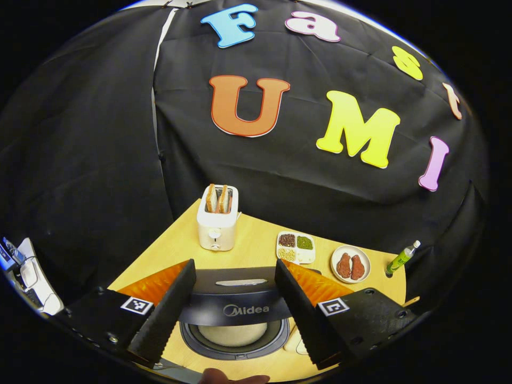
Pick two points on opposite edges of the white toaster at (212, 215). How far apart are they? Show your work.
Real span ~ 11.0 cm
Edges: (197, 213), (236, 220)
Span in pixels = sqrt((236 - 197)**2 + (220 - 213)**2) = 40 px
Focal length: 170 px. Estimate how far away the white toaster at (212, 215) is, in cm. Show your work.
Depth = focal length * real span / span in pixels = 170 * 11.0 / 40 = 46.8 cm
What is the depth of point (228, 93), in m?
0.566
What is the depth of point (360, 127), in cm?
48.1
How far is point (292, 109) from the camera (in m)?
0.540
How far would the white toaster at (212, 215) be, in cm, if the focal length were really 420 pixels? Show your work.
Depth = focal length * real span / span in pixels = 420 * 11.0 / 40 = 115.5 cm
